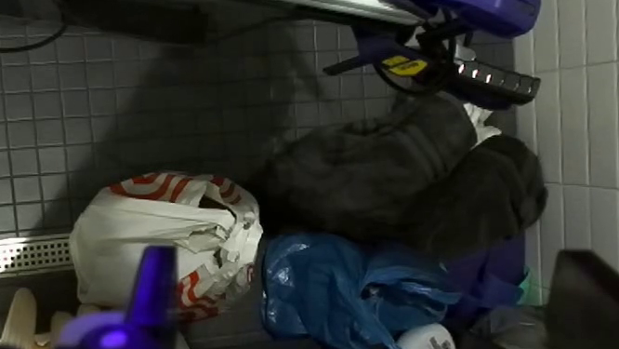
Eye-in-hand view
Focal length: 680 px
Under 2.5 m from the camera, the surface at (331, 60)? yep
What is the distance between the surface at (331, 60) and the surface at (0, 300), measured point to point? ~0.84 m
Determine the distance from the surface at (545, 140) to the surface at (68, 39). ~1.05 m
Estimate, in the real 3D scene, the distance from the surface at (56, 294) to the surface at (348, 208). ~0.61 m
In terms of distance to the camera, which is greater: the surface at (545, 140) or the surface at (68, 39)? the surface at (545, 140)
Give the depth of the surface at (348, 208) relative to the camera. ~1.41 m
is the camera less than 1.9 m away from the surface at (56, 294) yep
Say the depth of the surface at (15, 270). ~1.27 m
